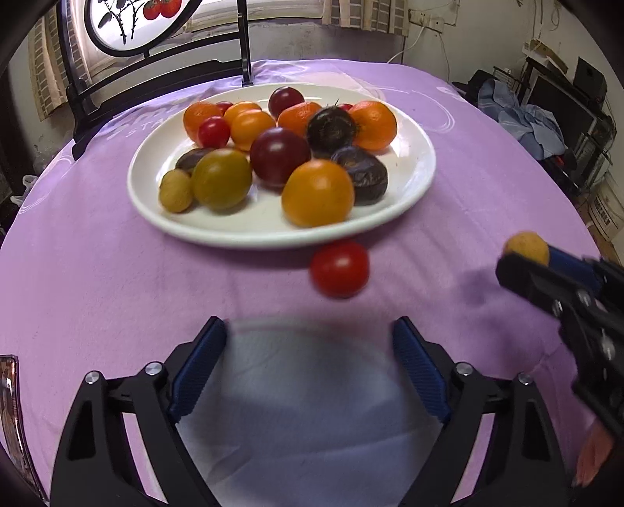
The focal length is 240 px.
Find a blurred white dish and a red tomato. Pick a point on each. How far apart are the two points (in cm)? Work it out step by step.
Blurred white dish: at (307, 410), depth ≈ 9.4 cm
Red tomato: at (339, 268), depth ≈ 11.2 cm
Gap across the image ≈ 6.7 cm
Depth gap = 11.2 - 9.4 = 1.8 cm
Total distance = √(gap across the image² + depth gap²) = √(6.7² + 1.8²) = 6.9 cm
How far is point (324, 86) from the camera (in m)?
0.24
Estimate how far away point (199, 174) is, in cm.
12.5
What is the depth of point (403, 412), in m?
0.09
